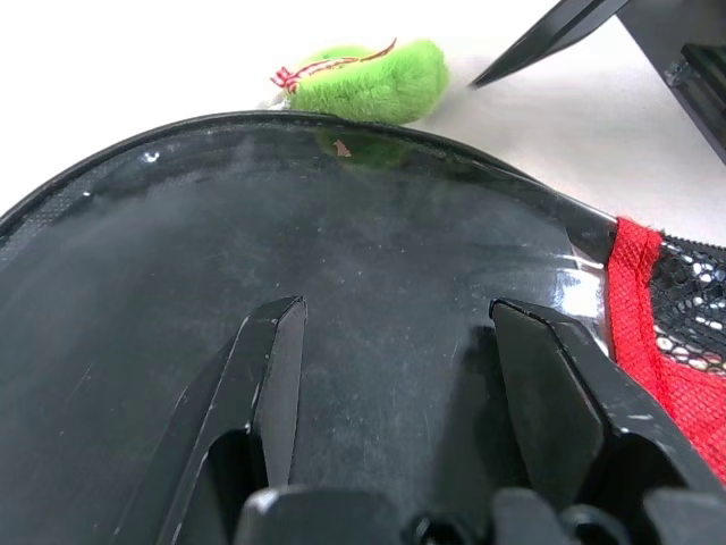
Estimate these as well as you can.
- Report the depth value at pixel <455, 227>. Answer in cm.
- Roughly 13.6 centimeters from the viewpoint.
- depth of pixel <226, 123>
Answer in cm.
- Looks like 15.9 centimeters.
- Am I right that pixel <365, 182> is closer to the camera than pixel <64, 379>, or not?
- no
- Is pixel <597, 355> further back in the scene than pixel <474, 405>?
- no
- Kindly provide the distance between pixel <474, 405> and pixel <455, 227>. Answer in cm.
- Close to 5.7 centimeters.
- Quick one: depth of pixel <398, 430> in cm?
- 9.5 centimeters from the camera.
